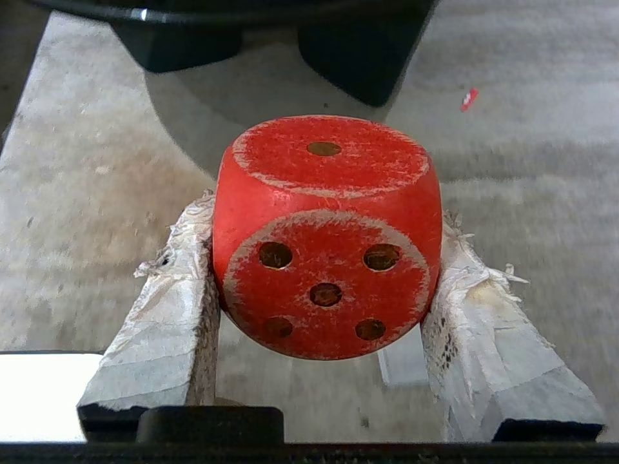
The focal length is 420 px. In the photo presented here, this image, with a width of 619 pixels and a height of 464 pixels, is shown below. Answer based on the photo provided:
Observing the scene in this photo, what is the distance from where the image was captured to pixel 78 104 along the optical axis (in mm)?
906

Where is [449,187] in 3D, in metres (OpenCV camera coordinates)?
(0.263, -0.083, 0.805)

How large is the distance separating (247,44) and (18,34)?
60.2cm

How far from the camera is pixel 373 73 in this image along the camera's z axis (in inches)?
31.34

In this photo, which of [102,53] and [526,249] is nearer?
[526,249]

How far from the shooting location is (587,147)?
0.843 meters

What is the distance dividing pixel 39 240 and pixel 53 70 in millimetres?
454

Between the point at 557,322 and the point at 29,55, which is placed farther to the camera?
the point at 29,55

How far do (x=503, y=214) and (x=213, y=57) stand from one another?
2.290 feet

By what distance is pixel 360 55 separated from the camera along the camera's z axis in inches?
30.77

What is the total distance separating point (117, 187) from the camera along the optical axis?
2.673ft

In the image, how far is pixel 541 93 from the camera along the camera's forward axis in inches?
35.45

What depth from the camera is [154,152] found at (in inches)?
33.38

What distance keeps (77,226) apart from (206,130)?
1.062 feet

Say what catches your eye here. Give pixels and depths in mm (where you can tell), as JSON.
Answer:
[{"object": "small red scrap", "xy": [469, 98], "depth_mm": 896}, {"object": "grey carpet", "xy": [543, 212], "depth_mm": 783}, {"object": "red die", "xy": [327, 234]}, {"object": "round table", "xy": [362, 58], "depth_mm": 788}]

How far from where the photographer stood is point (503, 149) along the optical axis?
842 mm

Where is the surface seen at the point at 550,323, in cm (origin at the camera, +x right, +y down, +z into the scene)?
(39.0, 15.0, 69.9)

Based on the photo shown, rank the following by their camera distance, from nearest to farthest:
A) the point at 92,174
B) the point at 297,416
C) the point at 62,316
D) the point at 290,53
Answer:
the point at 297,416
the point at 62,316
the point at 92,174
the point at 290,53
